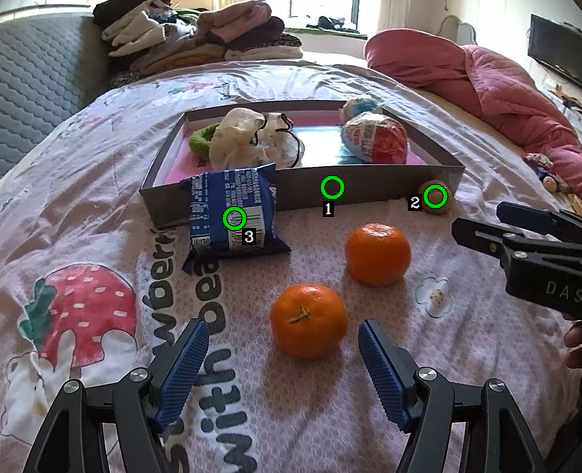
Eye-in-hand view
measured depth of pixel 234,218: 151 mm
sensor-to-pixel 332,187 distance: 199 mm
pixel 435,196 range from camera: 196 mm
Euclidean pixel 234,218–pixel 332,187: 86 mm
